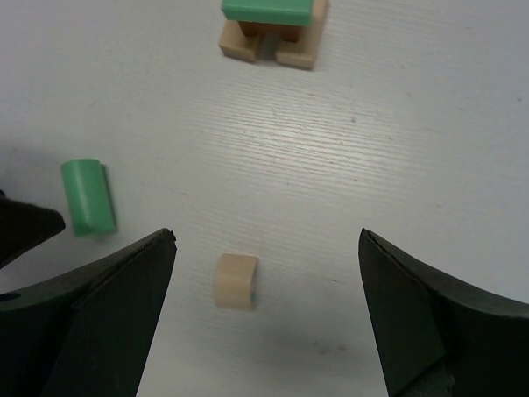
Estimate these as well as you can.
From the camera's view, which of the two is not the leftmost: the green cylinder at pixel [84, 180] or the mint green block at pixel [277, 4]? the mint green block
Suppose someone exchanges the positions of the green cylinder at pixel [84, 180] and the mint green block at pixel [277, 4]; where would the mint green block at pixel [277, 4] sit relative to the green cylinder at pixel [84, 180] in the photo, left or right? left
